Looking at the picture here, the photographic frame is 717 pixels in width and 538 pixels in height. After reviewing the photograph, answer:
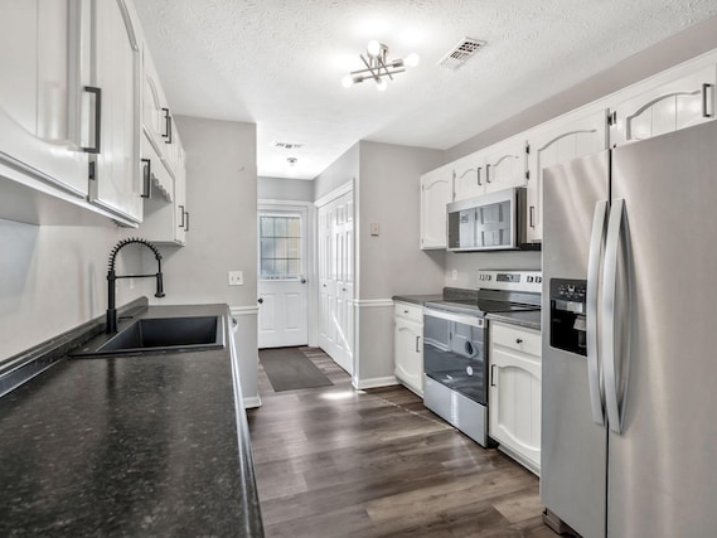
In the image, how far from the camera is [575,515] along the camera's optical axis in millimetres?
1637

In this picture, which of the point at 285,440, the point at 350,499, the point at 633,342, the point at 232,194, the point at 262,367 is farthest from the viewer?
the point at 262,367

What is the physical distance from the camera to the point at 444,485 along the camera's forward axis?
2078 millimetres

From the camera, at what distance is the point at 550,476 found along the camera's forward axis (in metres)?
1.77

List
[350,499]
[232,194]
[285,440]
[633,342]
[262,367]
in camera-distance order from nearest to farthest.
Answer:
[633,342] → [350,499] → [285,440] → [232,194] → [262,367]

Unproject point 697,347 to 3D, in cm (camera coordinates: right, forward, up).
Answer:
(104, 121, -24)

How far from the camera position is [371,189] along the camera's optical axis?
366cm

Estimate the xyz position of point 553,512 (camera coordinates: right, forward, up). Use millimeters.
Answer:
(877, 1750, -1095)

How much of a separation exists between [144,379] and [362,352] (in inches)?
107

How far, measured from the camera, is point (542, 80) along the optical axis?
2.51 m

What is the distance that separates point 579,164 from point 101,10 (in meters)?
1.67

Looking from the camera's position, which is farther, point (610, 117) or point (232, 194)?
point (232, 194)

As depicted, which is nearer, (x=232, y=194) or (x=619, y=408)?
(x=619, y=408)

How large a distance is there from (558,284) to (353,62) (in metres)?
1.65

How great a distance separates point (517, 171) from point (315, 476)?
2.33 meters

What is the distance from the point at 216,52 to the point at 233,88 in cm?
45

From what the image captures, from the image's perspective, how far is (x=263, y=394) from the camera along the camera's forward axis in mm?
3459

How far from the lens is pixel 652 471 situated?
1332mm

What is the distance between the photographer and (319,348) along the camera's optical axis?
529 centimetres

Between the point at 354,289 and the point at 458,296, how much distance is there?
986 mm

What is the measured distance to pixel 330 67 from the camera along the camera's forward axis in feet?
7.50

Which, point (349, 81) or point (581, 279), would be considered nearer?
point (581, 279)

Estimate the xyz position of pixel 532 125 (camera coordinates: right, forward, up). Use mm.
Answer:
(1313, 2940, 1087)
